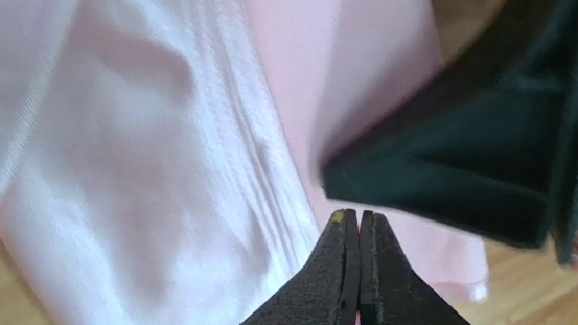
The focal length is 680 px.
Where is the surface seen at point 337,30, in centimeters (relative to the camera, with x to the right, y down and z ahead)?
(1.7, -4.6, 23.7)

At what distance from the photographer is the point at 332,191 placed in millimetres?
246

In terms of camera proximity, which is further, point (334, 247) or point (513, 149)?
point (513, 149)

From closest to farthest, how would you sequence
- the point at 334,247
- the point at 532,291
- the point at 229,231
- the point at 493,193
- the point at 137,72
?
the point at 334,247, the point at 137,72, the point at 493,193, the point at 229,231, the point at 532,291

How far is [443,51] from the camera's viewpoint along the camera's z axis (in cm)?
26.9

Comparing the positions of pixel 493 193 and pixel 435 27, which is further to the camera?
pixel 435 27

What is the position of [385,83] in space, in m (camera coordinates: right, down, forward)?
(0.037, -0.031, 0.258)

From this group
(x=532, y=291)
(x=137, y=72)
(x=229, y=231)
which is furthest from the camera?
(x=532, y=291)

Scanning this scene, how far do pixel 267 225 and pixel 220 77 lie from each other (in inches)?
2.43

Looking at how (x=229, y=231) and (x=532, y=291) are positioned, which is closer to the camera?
(x=229, y=231)

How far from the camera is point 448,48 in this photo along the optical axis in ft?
0.889

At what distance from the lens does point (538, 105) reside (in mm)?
196

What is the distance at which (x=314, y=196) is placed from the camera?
0.261 m

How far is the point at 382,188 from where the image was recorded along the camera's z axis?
0.238m

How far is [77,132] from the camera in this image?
0.659 ft

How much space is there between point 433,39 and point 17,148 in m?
0.154

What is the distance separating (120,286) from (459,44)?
0.159 m

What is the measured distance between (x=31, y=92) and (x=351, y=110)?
0.113 meters

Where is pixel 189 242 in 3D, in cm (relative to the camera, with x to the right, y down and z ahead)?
(-3.3, 2.7, 23.8)

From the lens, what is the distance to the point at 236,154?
0.766ft

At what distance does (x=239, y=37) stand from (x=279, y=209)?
0.069 m

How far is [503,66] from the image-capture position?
0.195 m

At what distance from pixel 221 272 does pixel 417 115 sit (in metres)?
0.090
